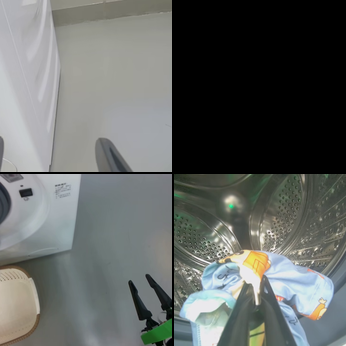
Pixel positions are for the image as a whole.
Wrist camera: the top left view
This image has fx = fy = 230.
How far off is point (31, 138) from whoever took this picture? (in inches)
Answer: 15 inches.
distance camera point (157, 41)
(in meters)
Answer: 0.85 meters.
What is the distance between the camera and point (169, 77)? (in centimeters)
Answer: 71 centimeters.
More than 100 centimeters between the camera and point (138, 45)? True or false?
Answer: False.
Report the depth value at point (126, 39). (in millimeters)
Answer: 879 millimeters.
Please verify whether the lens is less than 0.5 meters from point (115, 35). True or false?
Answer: False.
